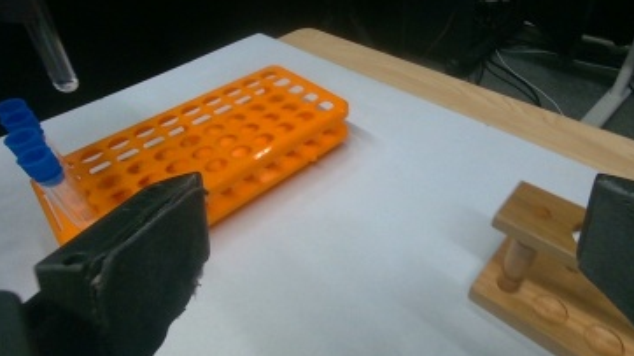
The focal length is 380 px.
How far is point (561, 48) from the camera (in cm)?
155.0
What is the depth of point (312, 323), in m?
0.247
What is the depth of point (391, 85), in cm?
50.8
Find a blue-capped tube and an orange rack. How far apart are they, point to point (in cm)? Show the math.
Blue-capped tube: at (37, 162), depth ≈ 20.3 cm
Orange rack: at (254, 128), depth ≈ 33.6 cm
Gap across the image ≈ 8.8 cm
Depth gap = 33.6 - 20.3 = 13.3 cm
Distance = √(gap across the image² + depth gap²) = √(8.8² + 13.3²) = 15.9 cm
